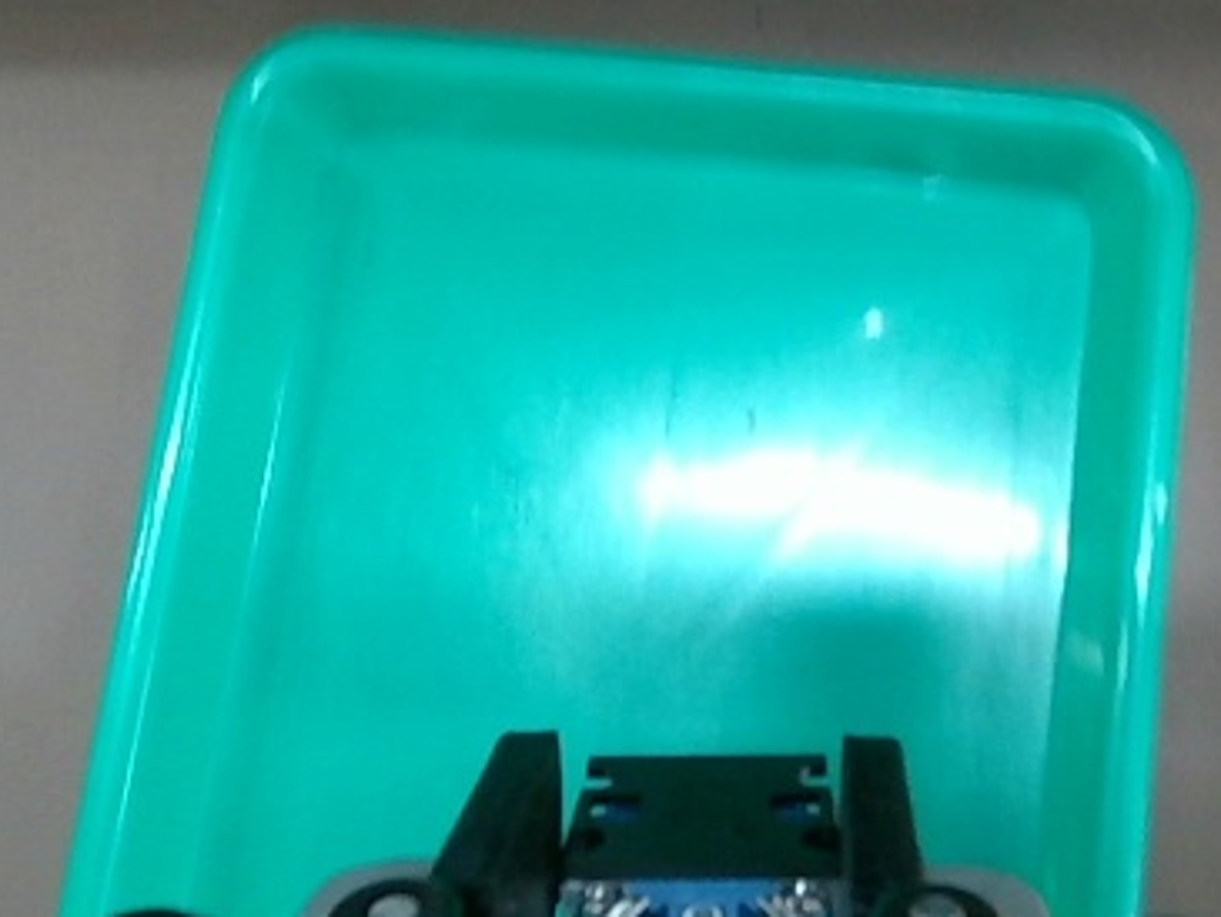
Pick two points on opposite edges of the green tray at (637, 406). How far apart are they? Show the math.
Physical size ≈ 24.9 cm
Edges: (149, 476), (1166, 564)
Apparent size = √((1166 - 149)² + (564 - 476)²) = 1021 px
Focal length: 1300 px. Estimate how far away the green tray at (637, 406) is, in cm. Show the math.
Distance from the camera = focal length · physical size / apparent size = 1300 · 24.9 / 1021 = 31.7 cm
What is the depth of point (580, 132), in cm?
34.9
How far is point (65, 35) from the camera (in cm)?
37.3
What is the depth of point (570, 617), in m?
0.33
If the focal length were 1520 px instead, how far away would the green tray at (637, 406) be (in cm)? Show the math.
Distance from the camera = focal length · physical size / apparent size = 1520 · 24.9 / 1021 = 37.1 cm
